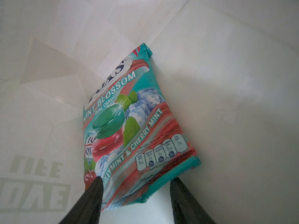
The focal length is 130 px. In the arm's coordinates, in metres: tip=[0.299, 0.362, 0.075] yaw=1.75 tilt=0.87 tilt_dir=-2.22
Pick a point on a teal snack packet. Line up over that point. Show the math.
Teal snack packet: pixel (134, 126)
Spot straight below the gripper: (142, 180)
Gap right in the picture ≈ -0.016 m
Gap up in the picture ≈ 0.041 m
Picture right, in the arm's axes = (cos(yaw), sin(yaw)) = (cos(1.75), sin(1.75)) = (-0.178, 0.984)
Picture up, in the arm's axes = (-sin(yaw), cos(yaw)) = (-0.984, -0.178)
Move = gap right × picture right + gap up × picture up = -0.016 × (-0.178, 0.984) + 0.041 × (-0.984, -0.178) = (-0.037, -0.023) m
New position = tip + move = (0.299, 0.362) + (-0.037, -0.023) = (0.262, 0.339) m
Distance to move = √((-0.037)² + (-0.023)²) = 0.044 m
Lined up to begin with (within 0.02 m)? 0.044 ≥ 0.02, so no
